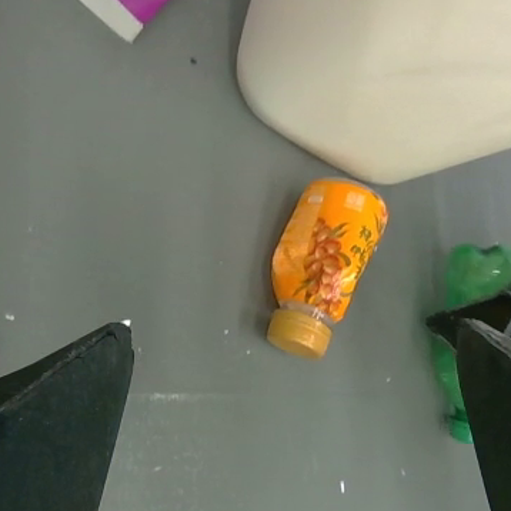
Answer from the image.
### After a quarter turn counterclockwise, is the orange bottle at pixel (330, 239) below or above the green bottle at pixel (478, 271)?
below

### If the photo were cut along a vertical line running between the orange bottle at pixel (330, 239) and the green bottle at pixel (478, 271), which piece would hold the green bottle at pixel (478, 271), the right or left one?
right

